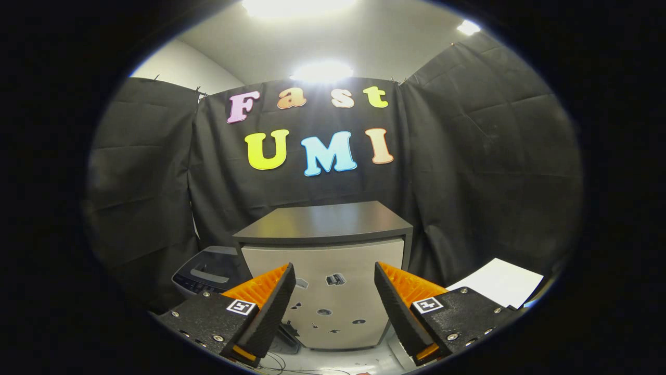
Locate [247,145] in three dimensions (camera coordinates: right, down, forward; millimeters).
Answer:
(-636, -396, 1046)

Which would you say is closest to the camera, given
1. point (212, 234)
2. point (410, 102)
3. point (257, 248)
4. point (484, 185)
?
point (257, 248)

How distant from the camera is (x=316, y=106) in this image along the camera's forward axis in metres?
1.113

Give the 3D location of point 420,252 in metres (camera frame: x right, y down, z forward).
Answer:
(0.581, 0.466, 1.031)

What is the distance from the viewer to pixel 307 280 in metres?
0.315

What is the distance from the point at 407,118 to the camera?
3.659 feet

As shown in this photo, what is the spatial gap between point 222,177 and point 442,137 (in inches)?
57.89

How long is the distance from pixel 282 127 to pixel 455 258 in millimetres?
1519

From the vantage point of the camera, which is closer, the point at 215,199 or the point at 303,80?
the point at 215,199

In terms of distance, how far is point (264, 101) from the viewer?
1.057 m

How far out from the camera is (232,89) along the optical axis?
38.23 inches

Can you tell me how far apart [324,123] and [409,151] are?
656mm

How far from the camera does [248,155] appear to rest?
1.047 m

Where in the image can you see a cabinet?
(325, 224)

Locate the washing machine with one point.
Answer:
(208, 272)

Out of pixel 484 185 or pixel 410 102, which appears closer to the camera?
pixel 484 185

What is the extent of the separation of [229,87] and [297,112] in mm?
1649

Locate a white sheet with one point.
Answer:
(499, 281)

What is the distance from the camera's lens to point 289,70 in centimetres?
180.6

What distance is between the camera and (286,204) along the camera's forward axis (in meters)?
1.077
